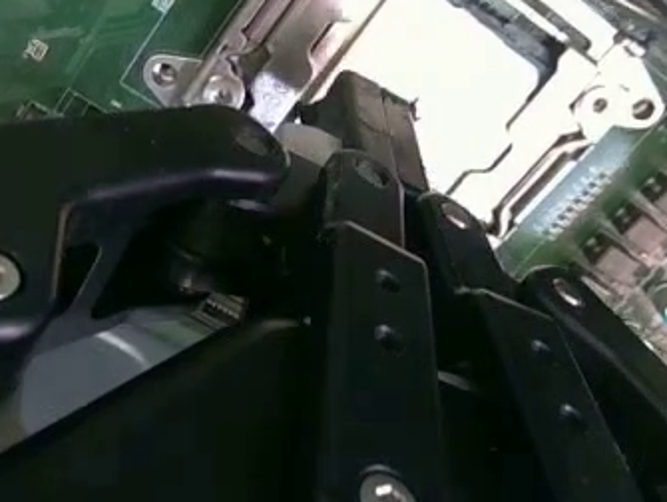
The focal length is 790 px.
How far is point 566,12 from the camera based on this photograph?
6.67 inches

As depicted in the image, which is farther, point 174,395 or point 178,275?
point 178,275

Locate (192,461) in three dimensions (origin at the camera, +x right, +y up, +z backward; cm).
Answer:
(-1.2, -1.8, -6.9)

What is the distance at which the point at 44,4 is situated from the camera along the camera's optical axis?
0.162 meters

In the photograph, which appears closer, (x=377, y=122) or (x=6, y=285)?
(x=6, y=285)

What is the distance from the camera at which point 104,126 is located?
3.80 inches

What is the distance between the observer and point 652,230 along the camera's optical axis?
0.195 m

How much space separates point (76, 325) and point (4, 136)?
25 millimetres

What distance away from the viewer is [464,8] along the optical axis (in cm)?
16.2

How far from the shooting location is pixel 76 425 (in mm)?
68

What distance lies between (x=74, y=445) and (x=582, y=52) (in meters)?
0.142

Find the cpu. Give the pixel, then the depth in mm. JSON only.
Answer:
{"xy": [470, 78], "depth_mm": 169}

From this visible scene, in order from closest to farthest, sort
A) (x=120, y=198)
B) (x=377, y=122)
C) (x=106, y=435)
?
(x=106, y=435), (x=120, y=198), (x=377, y=122)

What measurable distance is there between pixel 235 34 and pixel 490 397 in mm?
102

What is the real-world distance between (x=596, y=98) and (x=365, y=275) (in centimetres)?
10.6

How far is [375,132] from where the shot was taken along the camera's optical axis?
5.46 inches

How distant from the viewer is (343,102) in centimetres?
14.5

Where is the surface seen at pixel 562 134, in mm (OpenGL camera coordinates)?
(53, 27, -183)
